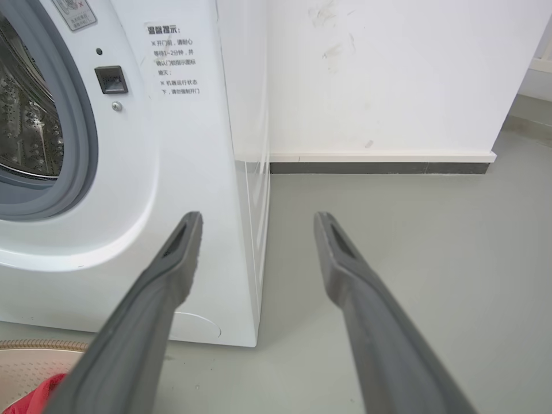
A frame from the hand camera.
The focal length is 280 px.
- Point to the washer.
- 162,172
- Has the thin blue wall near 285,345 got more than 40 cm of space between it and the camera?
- I can't find the thin blue wall in this picture.
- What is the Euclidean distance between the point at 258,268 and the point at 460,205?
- 65.6 cm.
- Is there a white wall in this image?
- Yes.
